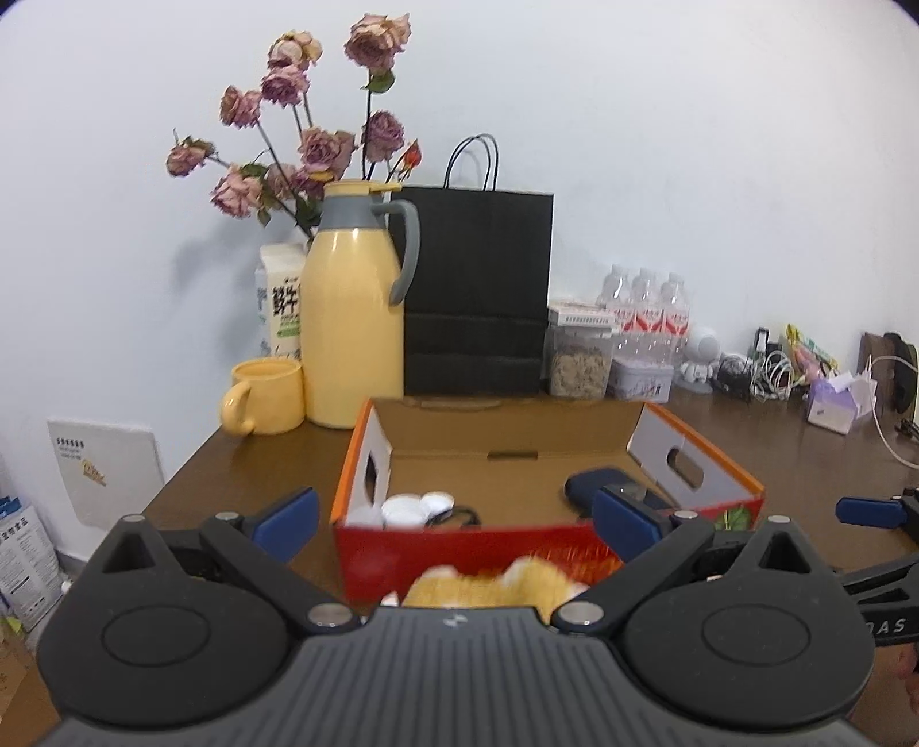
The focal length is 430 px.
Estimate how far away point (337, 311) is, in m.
0.50
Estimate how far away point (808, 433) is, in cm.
56.8
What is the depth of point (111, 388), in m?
0.76
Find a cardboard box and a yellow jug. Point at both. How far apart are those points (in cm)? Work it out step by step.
Cardboard box: at (505, 457), depth ≈ 48.1 cm
Yellow jug: at (352, 281), depth ≈ 49.0 cm
Gap across the image ≈ 27.3 cm
Depth gap = 49.0 - 48.1 = 0.9 cm
Straight-line distance = √(gap across the image² + depth gap²) = √(27.3² + 0.9²) = 27.3 cm
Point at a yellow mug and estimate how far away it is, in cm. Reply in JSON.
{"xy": [263, 400], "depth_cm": 49.0}
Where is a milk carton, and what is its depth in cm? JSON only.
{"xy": [279, 270], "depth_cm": 55.1}
